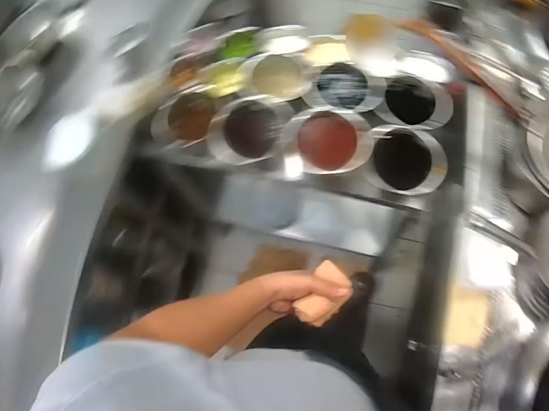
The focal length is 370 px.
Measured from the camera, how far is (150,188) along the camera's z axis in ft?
3.480

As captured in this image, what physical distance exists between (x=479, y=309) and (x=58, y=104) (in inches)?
47.33

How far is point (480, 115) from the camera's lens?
0.825 metres

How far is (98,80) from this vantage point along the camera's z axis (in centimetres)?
88.2

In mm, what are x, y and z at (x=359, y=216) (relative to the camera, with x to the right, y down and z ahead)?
(298, 37, 1264)

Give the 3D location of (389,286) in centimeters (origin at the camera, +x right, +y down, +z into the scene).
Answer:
(47.9, 33.9, 144.9)

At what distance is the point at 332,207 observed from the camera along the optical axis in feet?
3.889

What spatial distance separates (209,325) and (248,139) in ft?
1.390

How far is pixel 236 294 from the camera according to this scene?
511 millimetres

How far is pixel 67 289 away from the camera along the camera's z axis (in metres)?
0.738

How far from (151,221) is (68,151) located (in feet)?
1.289

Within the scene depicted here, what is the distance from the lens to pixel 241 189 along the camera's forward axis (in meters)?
1.116

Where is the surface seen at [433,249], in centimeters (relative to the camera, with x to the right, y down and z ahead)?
(51.0, 13.6, 109.3)

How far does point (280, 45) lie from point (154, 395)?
2.888 ft

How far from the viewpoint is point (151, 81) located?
2.850ft

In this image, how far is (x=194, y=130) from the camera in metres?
0.799
